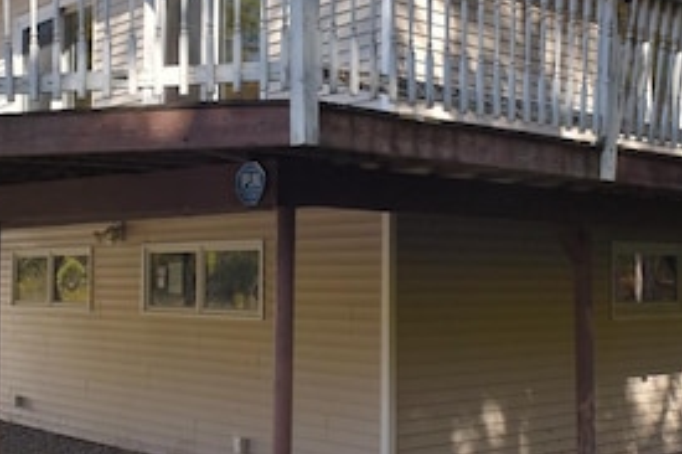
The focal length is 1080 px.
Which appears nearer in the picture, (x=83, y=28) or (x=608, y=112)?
(x=83, y=28)

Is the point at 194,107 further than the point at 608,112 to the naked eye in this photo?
No

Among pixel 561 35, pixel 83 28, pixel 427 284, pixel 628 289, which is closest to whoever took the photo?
pixel 83 28

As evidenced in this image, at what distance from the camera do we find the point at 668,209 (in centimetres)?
893

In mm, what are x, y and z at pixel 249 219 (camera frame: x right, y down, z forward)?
(-856, -71, 10125)

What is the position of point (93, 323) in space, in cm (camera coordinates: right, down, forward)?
(-284, 111, 1247)

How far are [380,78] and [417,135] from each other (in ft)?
1.34

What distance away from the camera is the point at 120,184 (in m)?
6.89

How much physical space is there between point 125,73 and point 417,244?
364 cm

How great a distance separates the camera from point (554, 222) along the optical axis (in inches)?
319

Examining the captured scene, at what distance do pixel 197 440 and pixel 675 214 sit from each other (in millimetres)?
5013

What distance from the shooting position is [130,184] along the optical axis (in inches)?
269

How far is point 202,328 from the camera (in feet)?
35.0

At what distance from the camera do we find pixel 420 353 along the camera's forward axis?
8768mm

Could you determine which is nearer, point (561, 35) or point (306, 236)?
point (561, 35)

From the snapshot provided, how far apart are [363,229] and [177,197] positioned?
8.42 ft

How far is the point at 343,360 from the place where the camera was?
8968 mm

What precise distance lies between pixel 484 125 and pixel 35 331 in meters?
8.80

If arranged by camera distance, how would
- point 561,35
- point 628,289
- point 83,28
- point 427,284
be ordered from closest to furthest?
point 83,28 < point 561,35 < point 427,284 < point 628,289

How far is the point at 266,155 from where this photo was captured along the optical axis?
6.14m

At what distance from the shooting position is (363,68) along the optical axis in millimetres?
6944

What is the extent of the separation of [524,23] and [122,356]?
676 centimetres

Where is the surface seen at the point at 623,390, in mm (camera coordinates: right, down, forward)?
(2803, 1621, 10707)
